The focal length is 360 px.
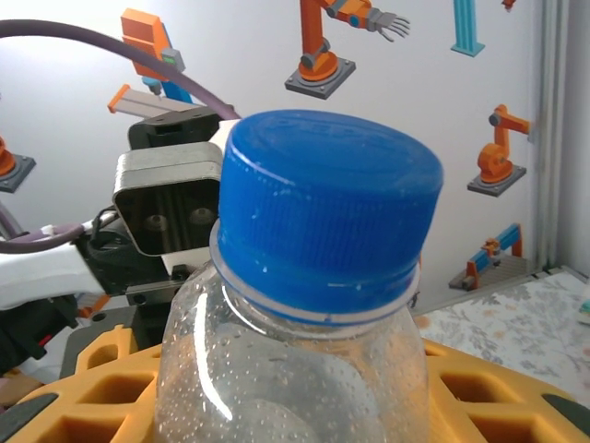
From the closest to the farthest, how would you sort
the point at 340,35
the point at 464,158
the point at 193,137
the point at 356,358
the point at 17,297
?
the point at 356,358 < the point at 193,137 < the point at 17,297 < the point at 340,35 < the point at 464,158

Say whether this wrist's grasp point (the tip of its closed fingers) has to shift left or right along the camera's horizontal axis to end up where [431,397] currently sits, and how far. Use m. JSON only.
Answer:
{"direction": "right", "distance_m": 0.023}

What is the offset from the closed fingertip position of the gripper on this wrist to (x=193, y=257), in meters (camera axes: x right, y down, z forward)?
(-0.053, -0.016, 0.092)

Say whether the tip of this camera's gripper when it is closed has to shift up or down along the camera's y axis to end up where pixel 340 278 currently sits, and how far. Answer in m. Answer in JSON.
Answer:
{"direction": "up", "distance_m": 0.025}

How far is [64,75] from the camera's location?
1.869ft

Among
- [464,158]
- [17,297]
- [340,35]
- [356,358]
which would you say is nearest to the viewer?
[356,358]

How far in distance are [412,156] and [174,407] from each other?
59 mm

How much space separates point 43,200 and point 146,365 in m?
0.710

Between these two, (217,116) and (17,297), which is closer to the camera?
(217,116)

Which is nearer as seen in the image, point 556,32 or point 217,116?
point 217,116

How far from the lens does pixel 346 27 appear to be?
59.5cm

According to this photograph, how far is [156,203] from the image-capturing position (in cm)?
14.2

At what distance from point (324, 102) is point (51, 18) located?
43.5 cm

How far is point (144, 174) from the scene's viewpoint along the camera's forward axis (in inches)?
5.45

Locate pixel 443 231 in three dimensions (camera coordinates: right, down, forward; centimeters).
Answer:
(31.6, 2.2, 77.3)

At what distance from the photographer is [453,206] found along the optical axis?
2.464 ft

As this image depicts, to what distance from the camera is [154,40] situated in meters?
0.566

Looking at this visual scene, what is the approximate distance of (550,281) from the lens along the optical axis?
2.427 ft

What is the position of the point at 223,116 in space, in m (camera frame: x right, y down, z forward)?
(-0.045, -0.064, 0.224)

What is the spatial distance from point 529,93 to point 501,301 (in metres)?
0.404

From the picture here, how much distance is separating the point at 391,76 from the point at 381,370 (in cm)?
65.2

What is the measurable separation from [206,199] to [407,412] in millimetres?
107

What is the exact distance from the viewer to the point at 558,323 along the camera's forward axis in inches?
25.43

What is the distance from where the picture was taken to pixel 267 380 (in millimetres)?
58

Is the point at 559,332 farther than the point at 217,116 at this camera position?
Yes

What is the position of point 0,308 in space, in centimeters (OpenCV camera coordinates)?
(-29.9, 8.9, 36.5)

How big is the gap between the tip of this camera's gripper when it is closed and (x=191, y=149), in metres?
0.095
